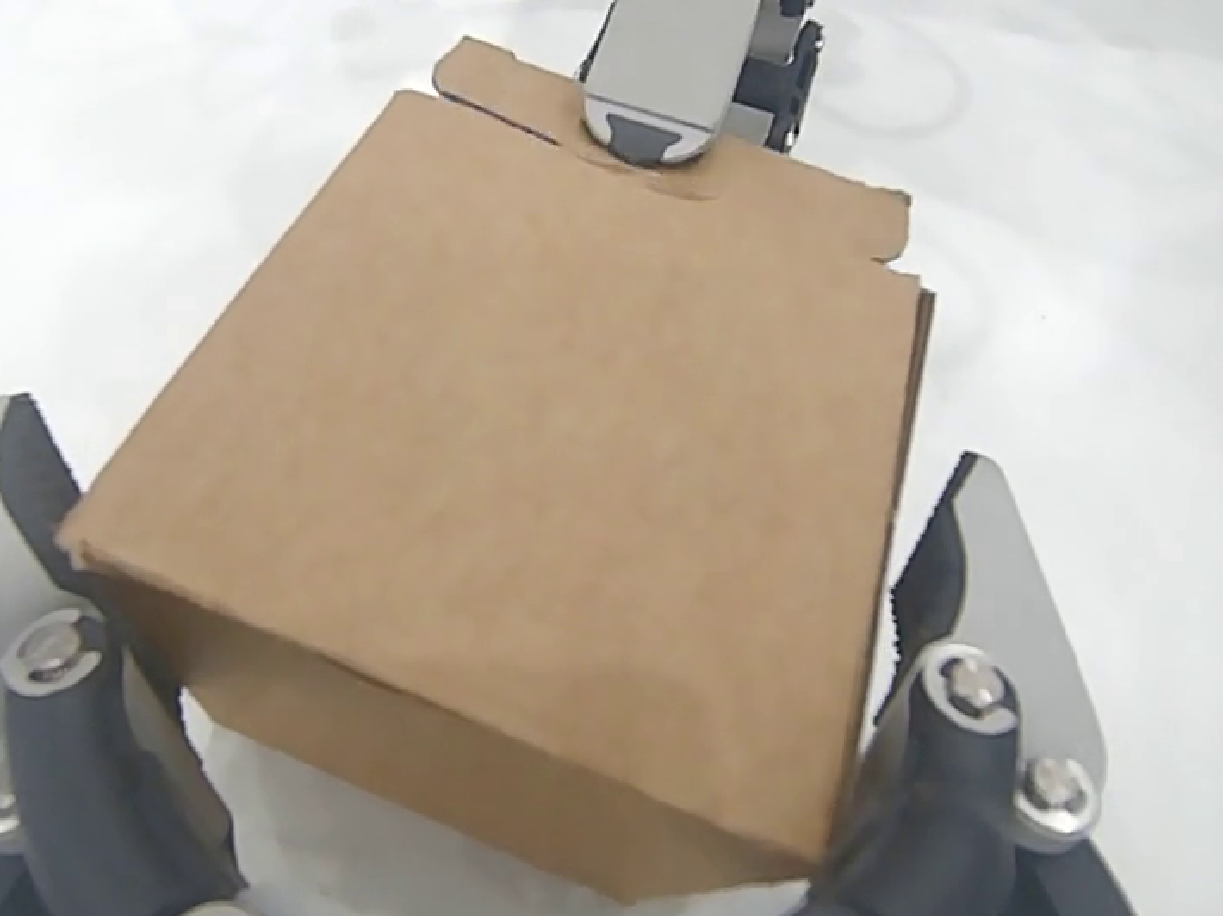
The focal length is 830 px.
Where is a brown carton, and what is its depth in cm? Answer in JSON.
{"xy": [548, 412], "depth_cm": 9.8}
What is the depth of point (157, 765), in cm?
7.8
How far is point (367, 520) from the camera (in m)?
0.086
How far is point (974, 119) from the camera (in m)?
0.276
